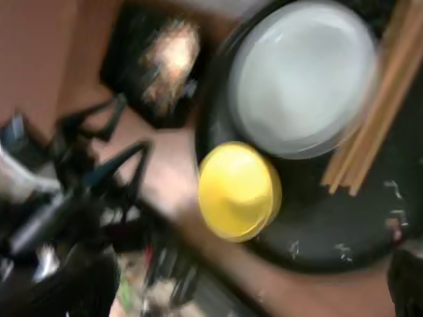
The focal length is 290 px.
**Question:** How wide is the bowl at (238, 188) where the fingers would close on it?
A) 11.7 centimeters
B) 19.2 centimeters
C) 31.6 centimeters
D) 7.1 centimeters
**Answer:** A)

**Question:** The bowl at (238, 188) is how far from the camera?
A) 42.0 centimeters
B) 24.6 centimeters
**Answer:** A)

